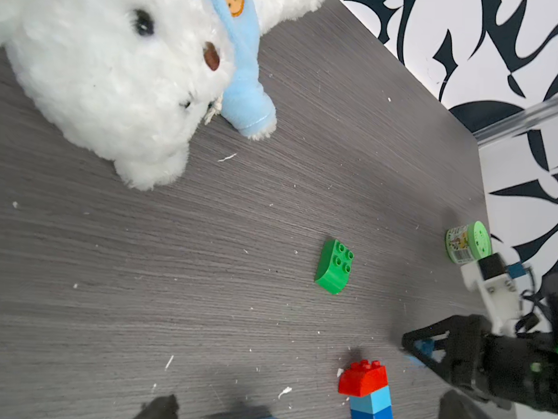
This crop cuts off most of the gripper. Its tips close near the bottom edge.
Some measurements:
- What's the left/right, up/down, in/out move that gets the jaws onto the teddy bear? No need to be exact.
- Move the gripper 9 cm left, 10 cm up and 13 cm forward.
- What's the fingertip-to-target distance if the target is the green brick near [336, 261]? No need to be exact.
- approx 26 cm
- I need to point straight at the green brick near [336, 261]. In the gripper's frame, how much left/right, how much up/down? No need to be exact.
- To center the green brick near [336, 261] on the tool axis, the gripper moves 4 cm right and 9 cm down.
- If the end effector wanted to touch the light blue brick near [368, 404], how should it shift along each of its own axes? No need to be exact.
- The fingertips will meet the light blue brick near [368, 404] after a gripper-frame move of 7 cm right, 21 cm down and 16 cm forward.
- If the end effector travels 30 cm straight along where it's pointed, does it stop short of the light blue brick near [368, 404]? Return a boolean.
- false
